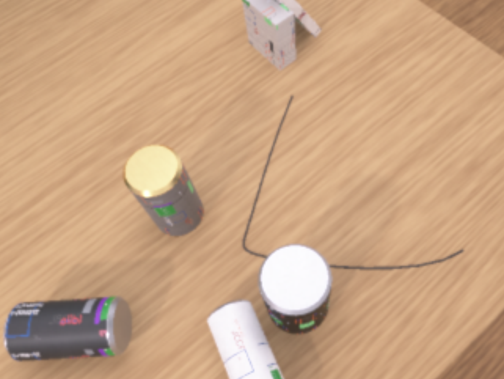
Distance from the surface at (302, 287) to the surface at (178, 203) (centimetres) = 18 centimeters
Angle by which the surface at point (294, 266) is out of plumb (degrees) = 90°
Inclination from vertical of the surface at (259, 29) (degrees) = 0°
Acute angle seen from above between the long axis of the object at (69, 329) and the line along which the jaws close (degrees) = 4°
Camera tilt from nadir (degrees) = 29°
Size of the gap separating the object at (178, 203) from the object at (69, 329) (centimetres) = 10 centimeters
